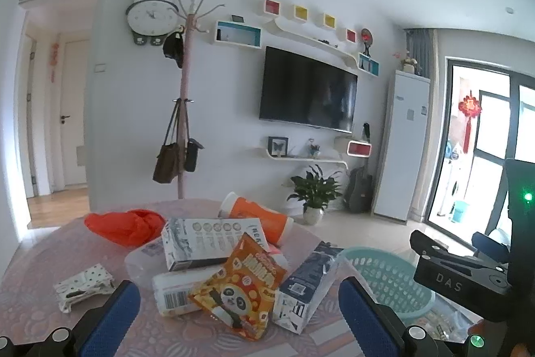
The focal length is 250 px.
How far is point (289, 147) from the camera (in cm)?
207.1
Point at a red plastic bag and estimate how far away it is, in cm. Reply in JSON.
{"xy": [123, 224], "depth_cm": 34.3}
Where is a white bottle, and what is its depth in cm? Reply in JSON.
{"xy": [175, 295], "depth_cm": 23.5}
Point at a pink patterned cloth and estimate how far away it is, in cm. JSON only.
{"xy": [167, 353], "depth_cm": 20.6}
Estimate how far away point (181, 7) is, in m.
1.173
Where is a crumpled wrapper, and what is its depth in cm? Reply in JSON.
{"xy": [82, 287], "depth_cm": 25.4}
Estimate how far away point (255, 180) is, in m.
2.064
